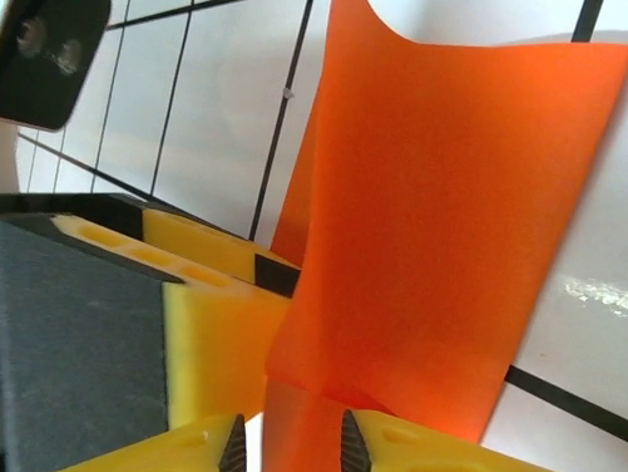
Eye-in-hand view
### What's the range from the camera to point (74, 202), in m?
0.148

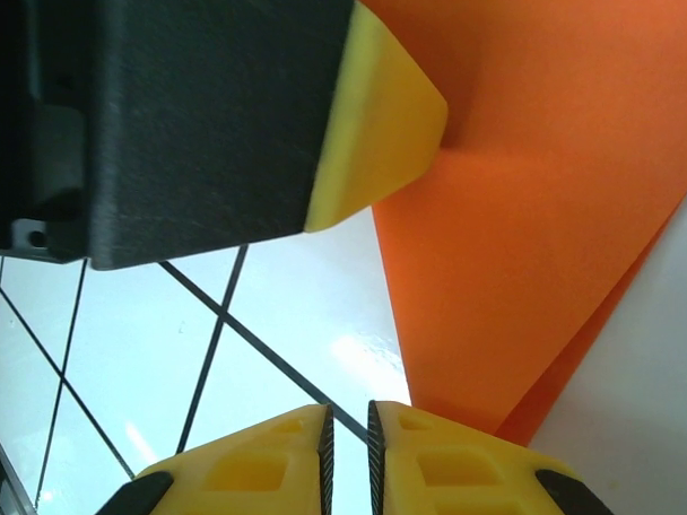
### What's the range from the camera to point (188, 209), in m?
0.064

